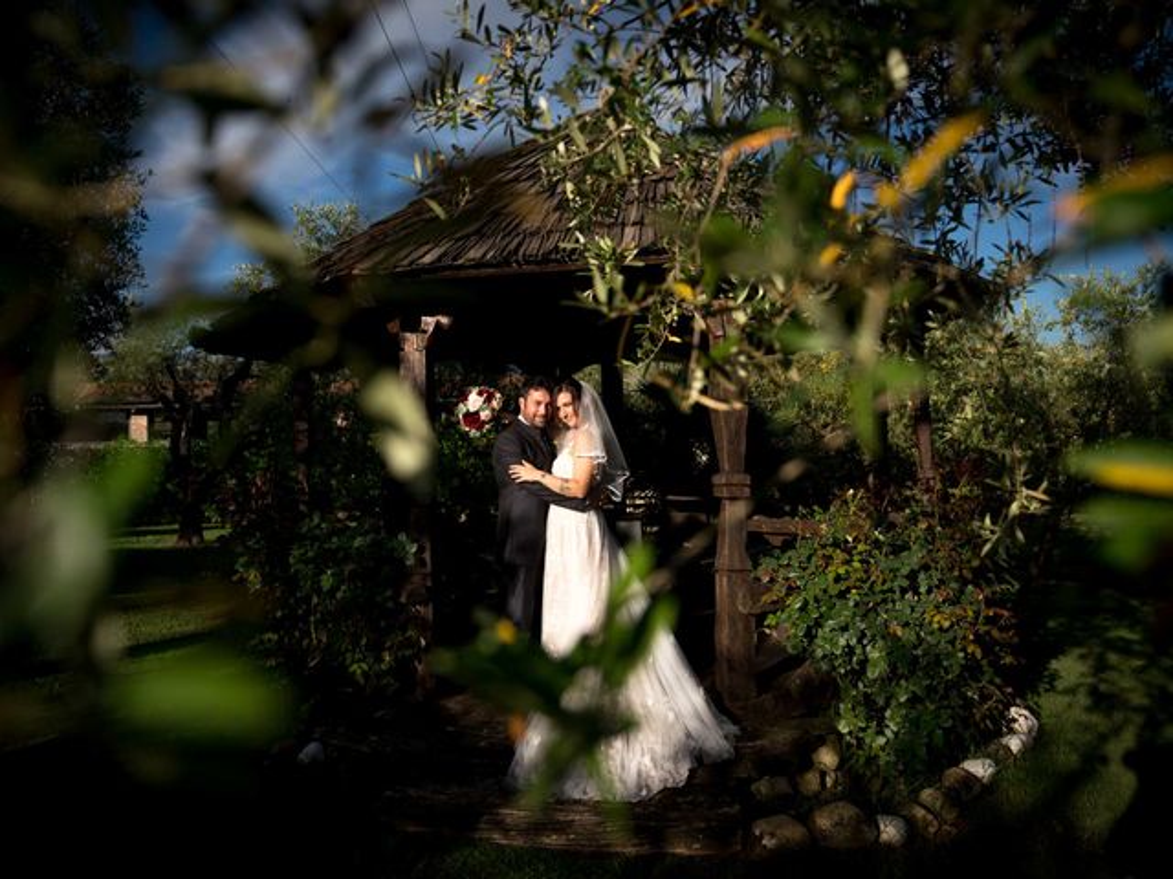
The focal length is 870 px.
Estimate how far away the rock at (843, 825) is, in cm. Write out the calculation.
Edges: (809, 826), (876, 826)
True span ≈ 35.3 cm
Span in the image = 876 - 809 = 67 px
Depth = focal length · true span / span in the image = 870 · 35.3 / 67 = 458.4 cm
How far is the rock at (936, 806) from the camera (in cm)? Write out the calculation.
Edges: (921, 790), (957, 817)
True span ≈ 24.8 cm
Span in the image = √((957 - 921)² + (817 - 790)²) = 45 px
Depth = focal length · true span / span in the image = 870 · 24.8 / 45 = 479.5 cm
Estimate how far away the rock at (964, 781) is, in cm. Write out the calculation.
Edges: (944, 772), (976, 794)
True span ≈ 23.0 cm
Span in the image = √((976 - 944)² + (794 - 772)²) = 39 px
Depth = focal length · true span / span in the image = 870 · 23.0 / 39 = 513.1 cm
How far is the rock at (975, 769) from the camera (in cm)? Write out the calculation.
Edges: (964, 760), (991, 779)
True span ≈ 20.1 cm
Span in the image = √((991 - 964)² + (779 - 760)²) = 33 px
Depth = focal length · true span / span in the image = 870 · 20.1 / 33 = 529.9 cm
